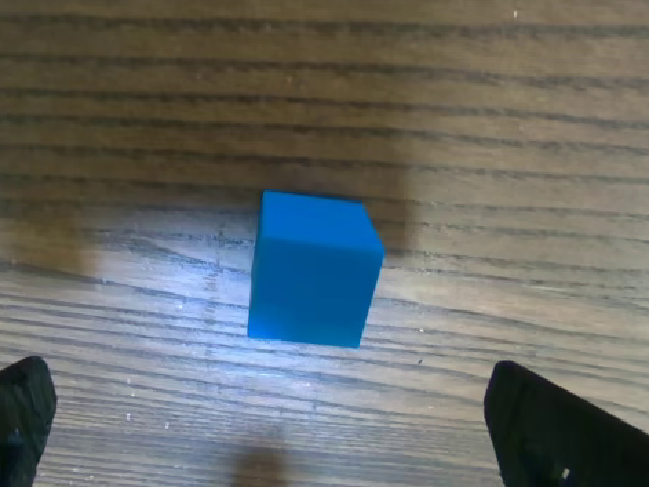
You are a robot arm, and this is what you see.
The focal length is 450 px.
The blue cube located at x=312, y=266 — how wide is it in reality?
0.027 meters
